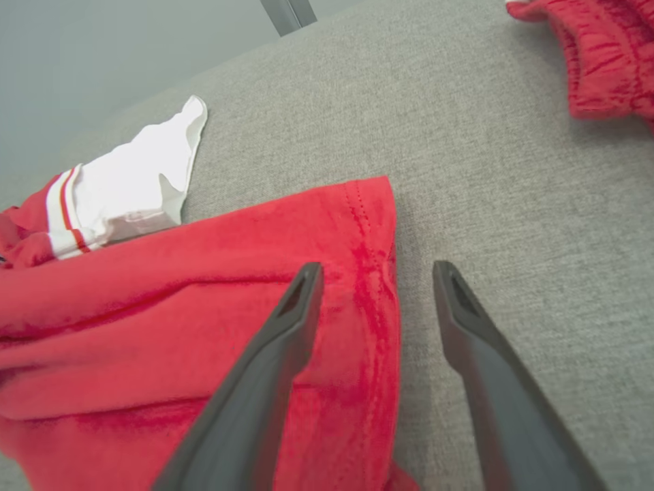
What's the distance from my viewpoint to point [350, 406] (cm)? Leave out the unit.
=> 11.4
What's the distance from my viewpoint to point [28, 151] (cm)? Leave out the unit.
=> 82.6
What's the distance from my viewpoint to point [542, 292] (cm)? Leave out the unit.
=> 10.3
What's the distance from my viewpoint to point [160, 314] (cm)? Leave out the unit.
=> 15.8
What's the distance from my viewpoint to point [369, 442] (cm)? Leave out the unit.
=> 10.4
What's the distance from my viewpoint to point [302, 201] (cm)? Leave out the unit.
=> 15.3
